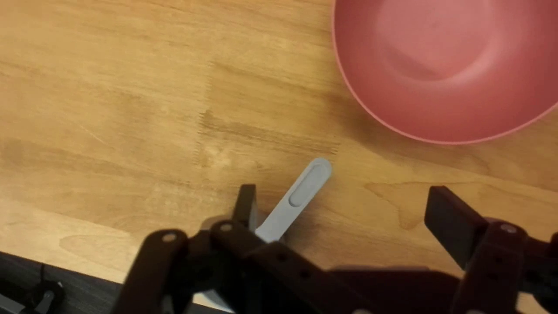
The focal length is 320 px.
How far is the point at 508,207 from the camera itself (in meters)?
0.295

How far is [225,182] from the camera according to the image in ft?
1.044

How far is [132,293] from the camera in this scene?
8.4 centimetres

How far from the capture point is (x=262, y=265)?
88 mm

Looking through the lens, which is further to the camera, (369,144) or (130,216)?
(130,216)

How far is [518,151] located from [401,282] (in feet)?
0.851

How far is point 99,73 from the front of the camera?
301 mm

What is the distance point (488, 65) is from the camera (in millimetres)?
250

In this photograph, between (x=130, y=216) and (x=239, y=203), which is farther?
(x=130, y=216)

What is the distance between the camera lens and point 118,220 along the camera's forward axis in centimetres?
34.5

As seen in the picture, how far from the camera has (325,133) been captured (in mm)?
293

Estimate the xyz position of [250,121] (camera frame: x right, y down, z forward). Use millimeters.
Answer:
(-28, -35, 298)

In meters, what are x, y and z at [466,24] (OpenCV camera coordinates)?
(0.143, -0.103, 0.247)

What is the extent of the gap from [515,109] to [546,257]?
0.144 metres

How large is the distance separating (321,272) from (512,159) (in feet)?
0.907

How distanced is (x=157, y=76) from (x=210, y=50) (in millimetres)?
57

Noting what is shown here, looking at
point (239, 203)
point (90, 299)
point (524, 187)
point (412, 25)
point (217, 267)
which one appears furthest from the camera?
point (90, 299)

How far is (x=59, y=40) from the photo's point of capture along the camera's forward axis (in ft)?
0.973

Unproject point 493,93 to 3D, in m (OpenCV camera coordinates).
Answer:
(0.158, -0.048, 0.238)

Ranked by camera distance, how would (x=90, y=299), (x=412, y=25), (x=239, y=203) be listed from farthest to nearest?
(x=90, y=299), (x=412, y=25), (x=239, y=203)

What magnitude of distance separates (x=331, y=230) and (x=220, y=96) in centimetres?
16.9

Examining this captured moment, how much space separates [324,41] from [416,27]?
74 mm

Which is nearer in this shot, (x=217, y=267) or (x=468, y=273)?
(x=468, y=273)
